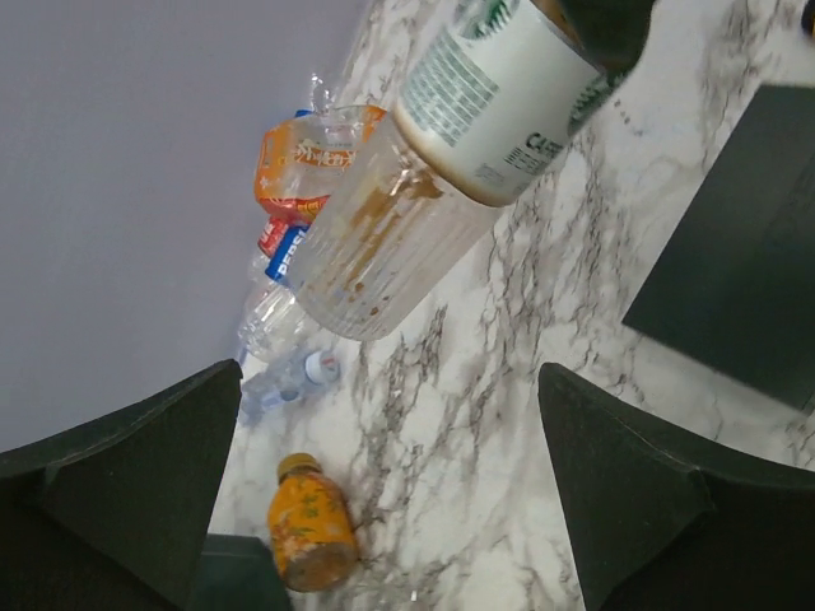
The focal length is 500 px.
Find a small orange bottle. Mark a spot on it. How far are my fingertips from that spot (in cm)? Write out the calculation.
Where the fingertips would meet: at (389, 375), depth: about 14.9 cm
Small orange bottle: at (315, 547), depth: about 39.4 cm
Forward = object depth - fingertip depth = 39.4 - 14.9 = 24.5 cm
Right of the fingertips: about -7.0 cm
Down from the fingertips: about 16.9 cm
Straight-line distance = sqrt(forward^2 + right^2 + down^2) = sqrt(24.5^2 + (-7.0)^2 + 16.9^2) = 30.6 cm
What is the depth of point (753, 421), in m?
0.263
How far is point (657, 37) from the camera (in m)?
0.367
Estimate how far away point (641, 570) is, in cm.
8.5
